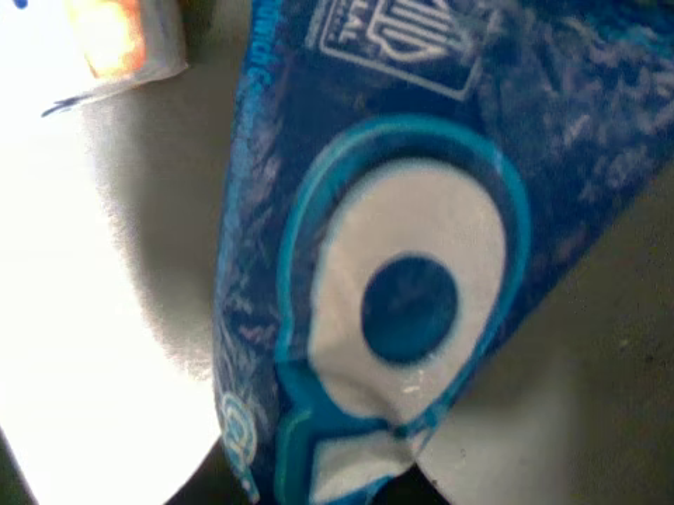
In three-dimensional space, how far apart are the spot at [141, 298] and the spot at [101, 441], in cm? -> The spot at [141, 298] and the spot at [101, 441] are 3.6 cm apart.
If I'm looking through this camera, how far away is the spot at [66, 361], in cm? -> Measured from the camera, the spot at [66, 361] is 8.6 cm away.
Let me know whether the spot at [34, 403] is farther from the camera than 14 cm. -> No.
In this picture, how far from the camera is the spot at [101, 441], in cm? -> The spot at [101, 441] has a depth from the camera of 9.3 cm.
